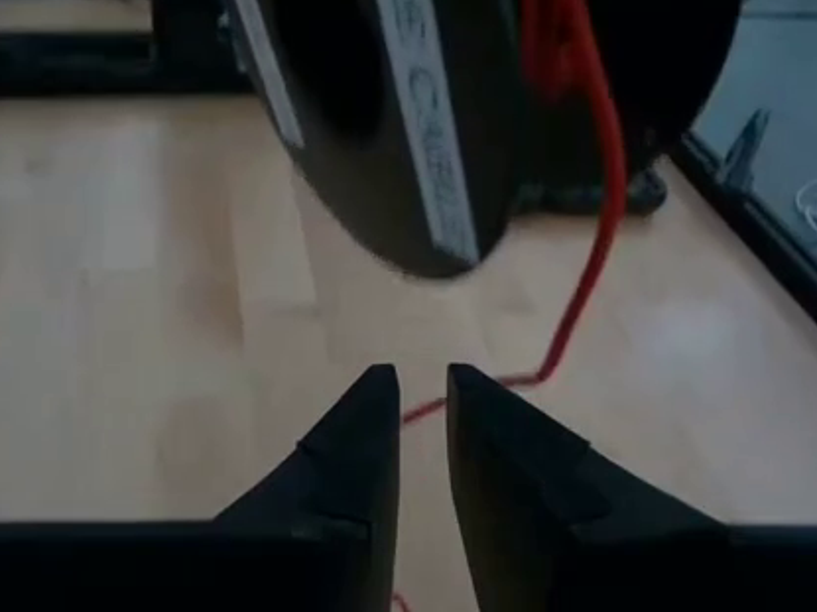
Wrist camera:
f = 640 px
(1) Need the vertical delta between the gripper's pointing axis and the small black spool in gripper coordinates. Use mm. Reply in plain English.
Solution: I'd say 54 mm up.
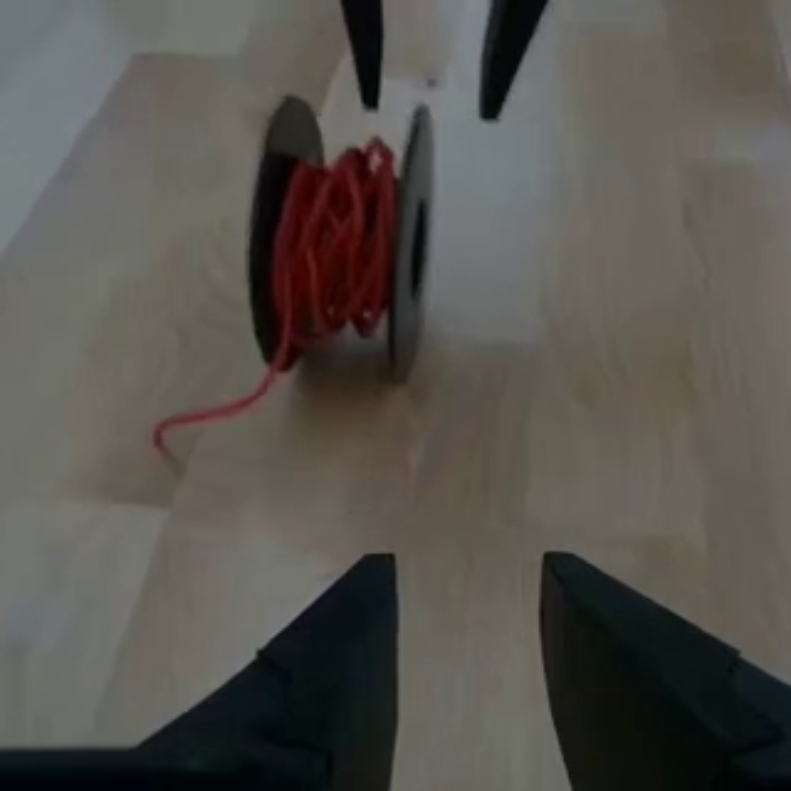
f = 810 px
(2) Need the vertical delta between the gripper's pointing axis and the small black spool at (295, 144) in gripper coordinates. Use mm. Reply in plain English.
Solution: I'd say 56 mm up.
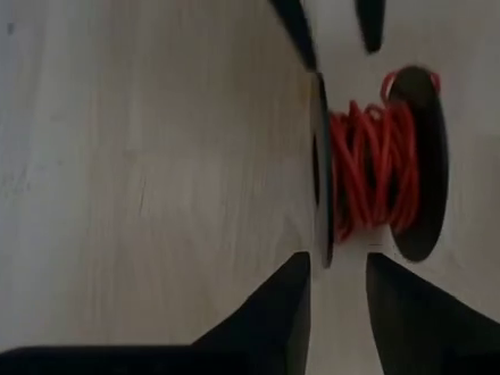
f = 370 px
(3) Need the vertical delta between the gripper's pointing axis and the dark round disc at (413, 90) in gripper coordinates. Use mm. Reply in plain English.
Solution: I'd say 51 mm up.
